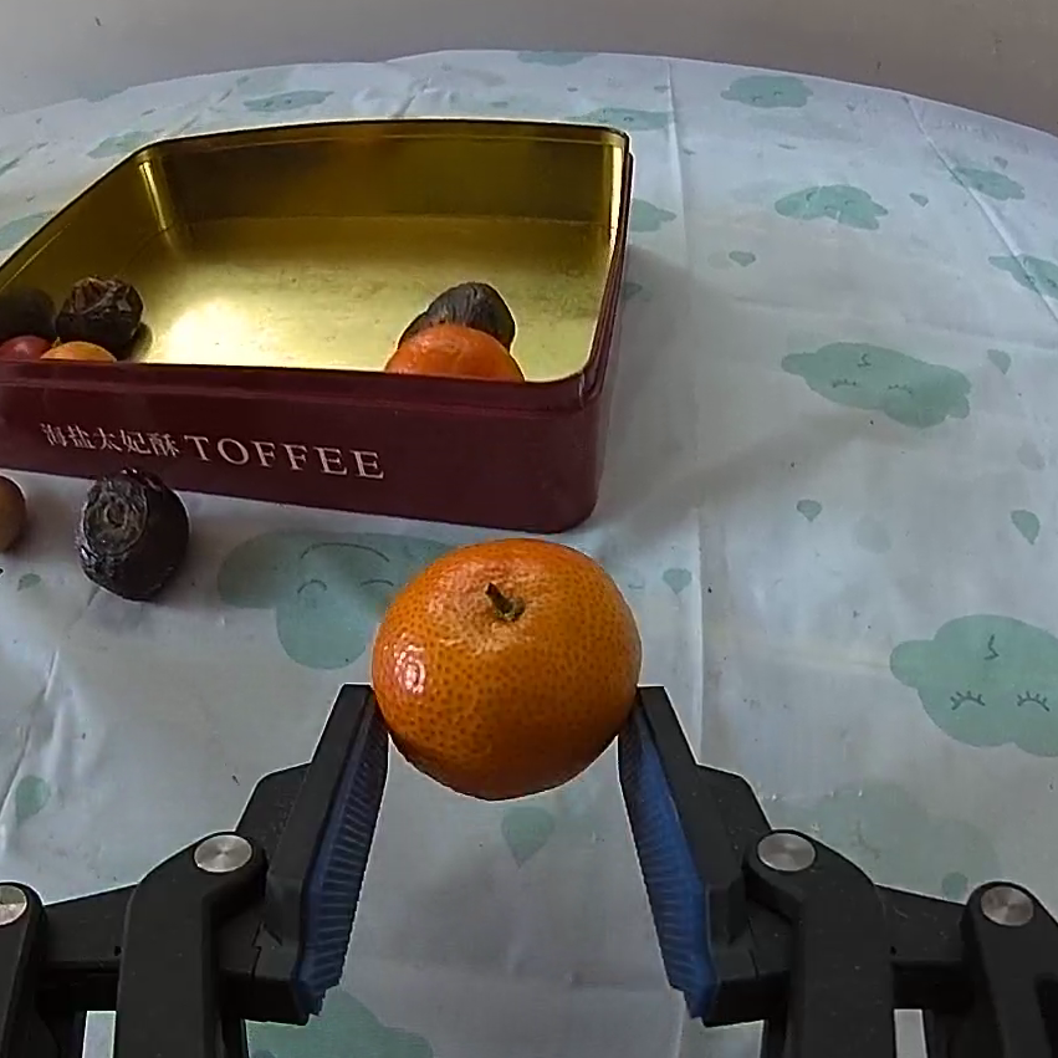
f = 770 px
<question>How wide should I open the fingers to get around the orange at [507, 658]?</question>
<answer>4.0 cm</answer>
<question>Which is closer: the cloud-print cloth at [998, 535], the orange at [507, 658]?</question>
<answer>the orange</answer>
<question>Q: distance between the orange at [507, 658] and the cloud-print cloth at [998, 535]?</question>
<answer>18.2 cm</answer>
